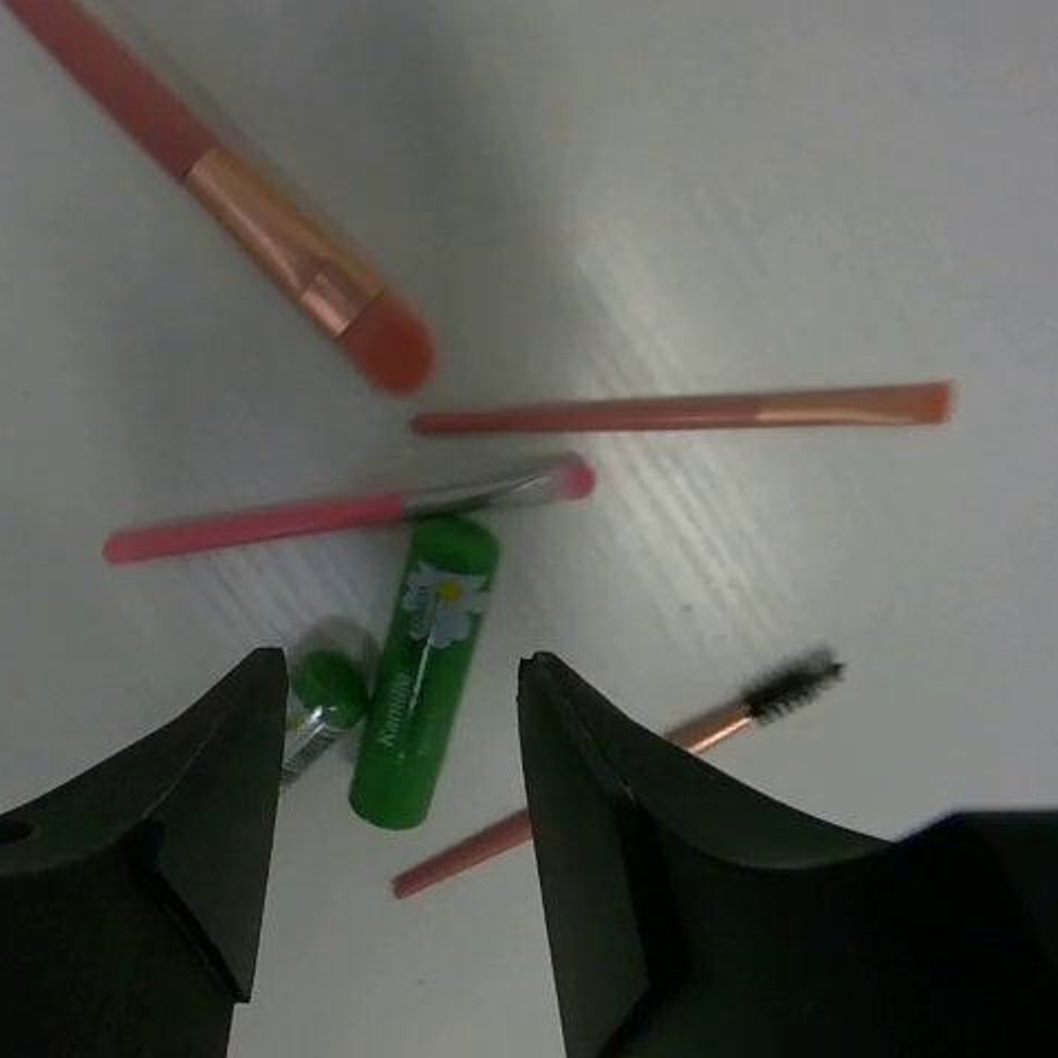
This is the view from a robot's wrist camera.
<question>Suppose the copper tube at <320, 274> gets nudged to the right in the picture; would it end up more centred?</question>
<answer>yes</answer>
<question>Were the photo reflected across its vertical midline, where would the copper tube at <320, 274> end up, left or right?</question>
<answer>right</answer>
